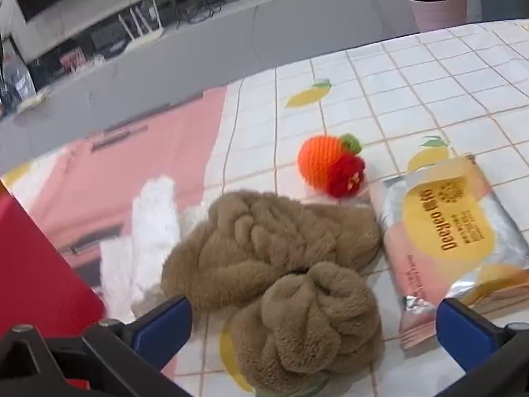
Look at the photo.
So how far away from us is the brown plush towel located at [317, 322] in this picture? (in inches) It's 7 inches away.
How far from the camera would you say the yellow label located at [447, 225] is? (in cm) Looks like 22 centimetres.
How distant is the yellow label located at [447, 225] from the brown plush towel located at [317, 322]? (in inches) That's roughly 4 inches.
